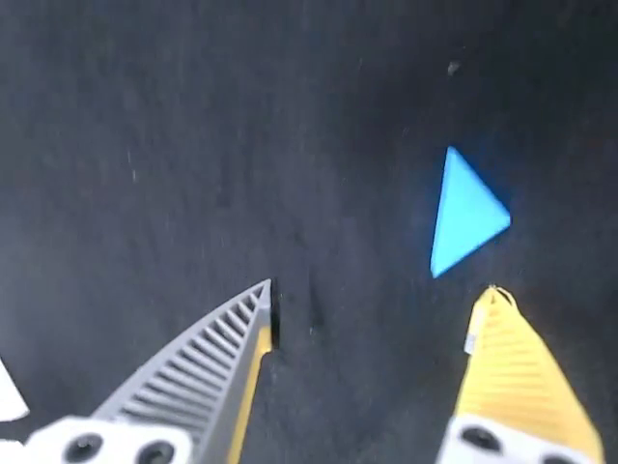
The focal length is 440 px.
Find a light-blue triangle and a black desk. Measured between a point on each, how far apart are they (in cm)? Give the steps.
Light-blue triangle: pixel (465, 216), depth ≈ 16.0 cm
Black desk: pixel (194, 145), depth ≈ 17.4 cm
Gap in the image plane ≈ 10.6 cm
Depth gap = 17.4 − 16.0 = 1.4 cm
Total distance = √(gap in the image plane² + depth gap²) = √(10.6² + 1.4²) = 10.7 cm
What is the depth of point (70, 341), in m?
0.214
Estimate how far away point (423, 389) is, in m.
0.190
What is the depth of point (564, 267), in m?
0.165
